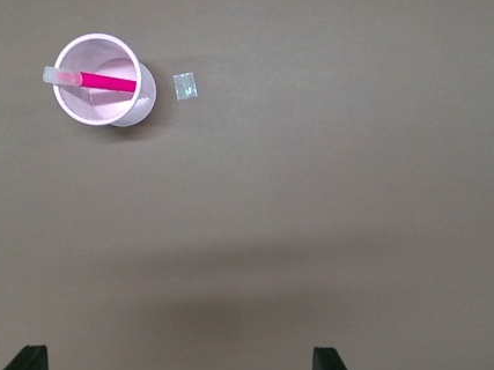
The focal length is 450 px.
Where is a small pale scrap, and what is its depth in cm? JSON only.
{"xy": [185, 83], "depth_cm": 52.8}
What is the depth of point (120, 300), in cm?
56.1
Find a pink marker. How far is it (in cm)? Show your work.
Pixel: (53, 75)
Edges: (43, 74), (136, 85)
Size in the image = sqrt((136 - 43)**2 + (85 - 74)**2) = 94 px
Physical size ~ 9.5 cm
Depth = focal length * physical size / size in the image = 450 * 9.5 / 94 = 45.5 cm
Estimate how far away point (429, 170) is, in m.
0.527
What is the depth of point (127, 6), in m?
0.521
